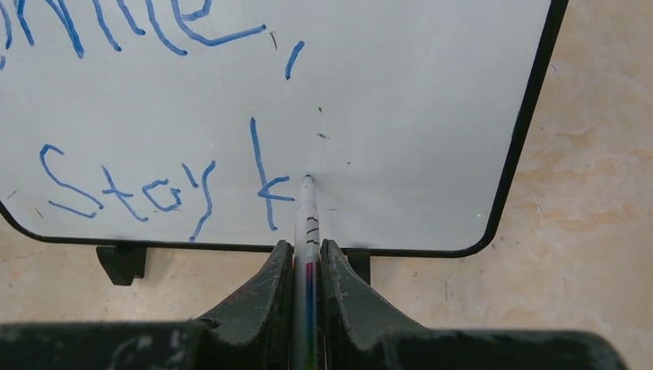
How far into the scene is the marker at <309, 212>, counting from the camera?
Approx. 17.2 cm
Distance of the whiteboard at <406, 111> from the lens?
Approx. 17.8 cm
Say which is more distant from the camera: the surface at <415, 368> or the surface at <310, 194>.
The surface at <310, 194>
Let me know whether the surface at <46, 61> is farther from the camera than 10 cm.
Yes
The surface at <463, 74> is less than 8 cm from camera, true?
No
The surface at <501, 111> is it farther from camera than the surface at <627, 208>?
No
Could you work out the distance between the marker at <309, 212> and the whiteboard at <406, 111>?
Approx. 6.4 cm
